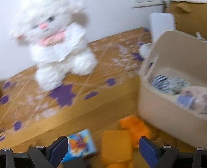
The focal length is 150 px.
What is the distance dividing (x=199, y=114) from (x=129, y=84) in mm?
184

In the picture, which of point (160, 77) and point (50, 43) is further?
point (160, 77)

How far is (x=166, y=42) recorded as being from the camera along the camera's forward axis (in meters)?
0.32

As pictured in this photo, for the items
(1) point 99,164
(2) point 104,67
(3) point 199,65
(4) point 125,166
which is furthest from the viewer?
(2) point 104,67

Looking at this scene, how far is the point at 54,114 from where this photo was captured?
0.33 metres

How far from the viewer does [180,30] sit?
466mm

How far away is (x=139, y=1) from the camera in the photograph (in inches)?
17.92

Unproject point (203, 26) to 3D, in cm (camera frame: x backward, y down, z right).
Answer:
(-39.7, -19.4, 31.5)

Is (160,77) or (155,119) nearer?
(155,119)

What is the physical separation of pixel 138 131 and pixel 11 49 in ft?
1.24

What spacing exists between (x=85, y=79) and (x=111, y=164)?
220 millimetres

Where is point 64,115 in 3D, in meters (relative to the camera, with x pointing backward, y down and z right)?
(-0.322, 0.067, -0.083)

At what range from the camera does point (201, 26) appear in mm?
400

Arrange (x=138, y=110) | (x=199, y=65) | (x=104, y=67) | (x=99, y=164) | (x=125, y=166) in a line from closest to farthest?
(x=125, y=166)
(x=99, y=164)
(x=138, y=110)
(x=199, y=65)
(x=104, y=67)

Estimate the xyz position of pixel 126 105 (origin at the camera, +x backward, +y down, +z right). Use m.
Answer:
(-0.330, 0.047, 0.050)

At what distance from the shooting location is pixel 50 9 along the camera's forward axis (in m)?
0.26

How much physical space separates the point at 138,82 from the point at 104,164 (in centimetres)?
21.2

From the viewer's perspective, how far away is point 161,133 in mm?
284

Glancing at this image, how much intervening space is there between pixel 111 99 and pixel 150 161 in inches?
9.60

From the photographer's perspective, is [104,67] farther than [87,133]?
Yes

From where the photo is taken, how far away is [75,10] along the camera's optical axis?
315 mm

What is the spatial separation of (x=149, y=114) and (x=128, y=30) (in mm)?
361

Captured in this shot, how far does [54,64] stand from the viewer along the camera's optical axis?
1.095 feet
